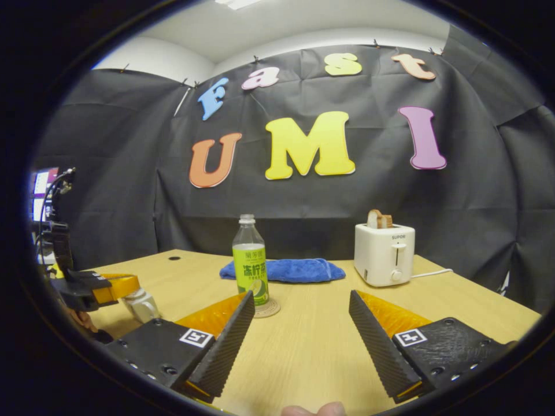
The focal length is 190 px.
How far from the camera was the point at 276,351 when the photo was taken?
0.633 feet

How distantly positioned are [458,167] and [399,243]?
464mm

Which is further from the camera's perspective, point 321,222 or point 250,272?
point 321,222

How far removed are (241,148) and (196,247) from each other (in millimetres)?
610

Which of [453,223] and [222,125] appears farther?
[222,125]

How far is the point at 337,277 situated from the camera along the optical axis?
468 mm

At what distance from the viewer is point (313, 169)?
26.24 inches

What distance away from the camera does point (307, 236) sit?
666mm

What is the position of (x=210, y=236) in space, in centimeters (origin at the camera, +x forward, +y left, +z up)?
(84.4, 32.5, -14.9)

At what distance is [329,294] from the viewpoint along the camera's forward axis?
382 mm

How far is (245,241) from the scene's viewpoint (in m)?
0.326

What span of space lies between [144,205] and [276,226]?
90.5 cm

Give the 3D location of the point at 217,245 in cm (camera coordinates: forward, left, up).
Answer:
(83.3, 29.1, -20.0)

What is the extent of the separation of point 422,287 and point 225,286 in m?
0.511

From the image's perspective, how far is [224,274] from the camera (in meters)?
0.506

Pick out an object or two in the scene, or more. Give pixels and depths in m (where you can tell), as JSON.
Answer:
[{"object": "bottle", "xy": [250, 269], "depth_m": 0.312}, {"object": "white teapot", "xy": [139, 305]}]

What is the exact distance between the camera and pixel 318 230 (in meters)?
0.648
